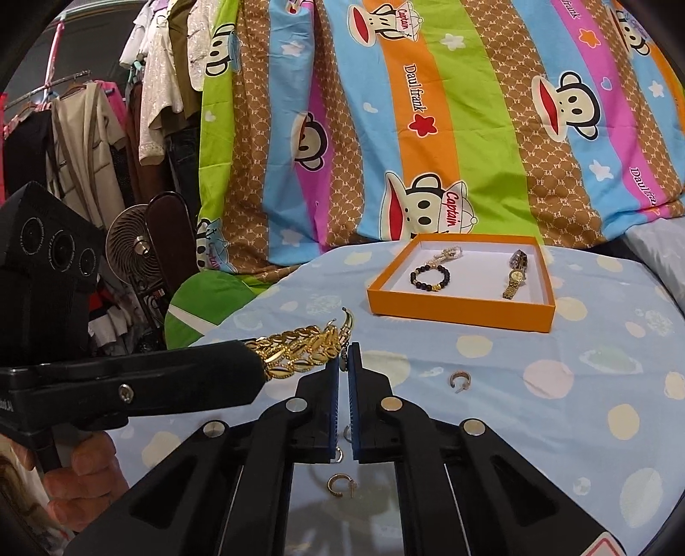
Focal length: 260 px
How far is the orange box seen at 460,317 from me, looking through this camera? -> The orange box seen at 460,317 sits about 25 cm away.
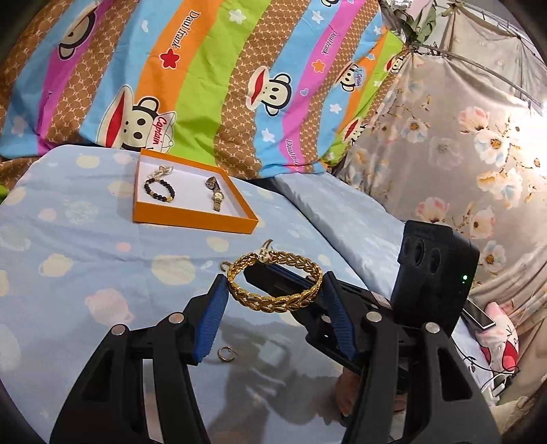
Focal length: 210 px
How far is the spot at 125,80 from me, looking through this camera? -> The spot at 125,80 sits about 32 cm away.
